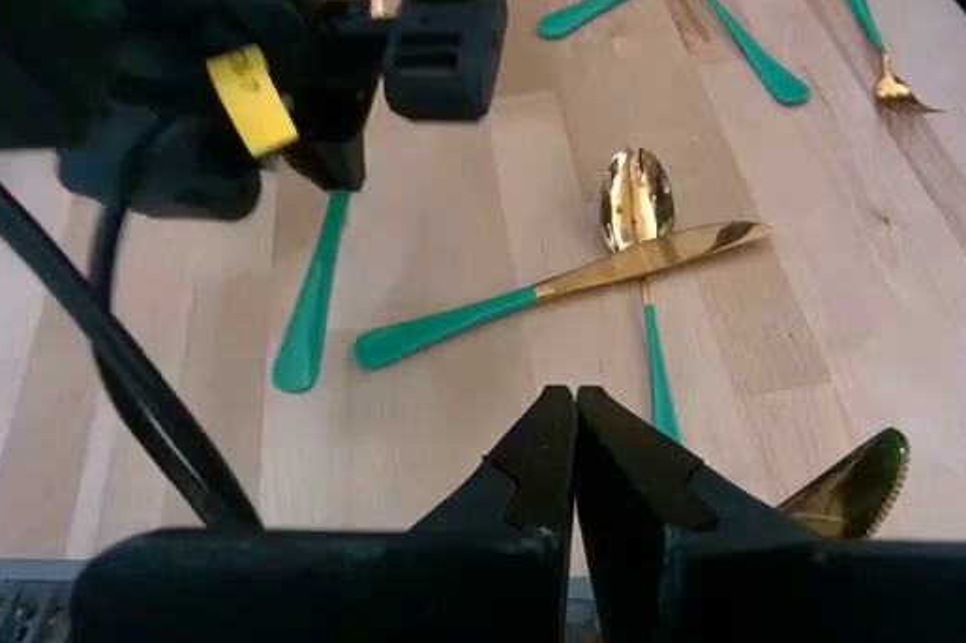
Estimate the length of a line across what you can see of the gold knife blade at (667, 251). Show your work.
Physical size: about 13.1 cm
Opposite edges: (534, 293), (760, 223)
Apparent size = sqrt((760 - 534)^2 + (293 - 223)^2) = 237 px
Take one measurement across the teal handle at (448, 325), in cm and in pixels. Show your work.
Physical size: about 10.1 cm
Opposite edges: (356, 356), (536, 296)
Apparent size = sqrt((536 - 356)^2 + (356 - 296)^2) = 190 px
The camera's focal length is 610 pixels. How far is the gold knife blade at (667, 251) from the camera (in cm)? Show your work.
Distance = focal length * physical size / apparent size = 610 * 13.1 / 237 = 33.7 cm
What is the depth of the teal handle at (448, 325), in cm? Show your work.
Distance = focal length * physical size / apparent size = 610 * 10.1 / 190 = 32.4 cm
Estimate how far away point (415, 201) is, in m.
0.37
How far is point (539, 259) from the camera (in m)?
0.34
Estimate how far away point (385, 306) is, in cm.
33.8
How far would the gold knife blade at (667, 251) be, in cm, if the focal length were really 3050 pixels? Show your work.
Distance = focal length * physical size / apparent size = 3050 * 13.1 / 237 = 168.6 cm
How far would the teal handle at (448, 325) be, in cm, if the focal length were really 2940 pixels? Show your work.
Distance = focal length * physical size / apparent size = 2940 * 10.1 / 190 = 156.3 cm
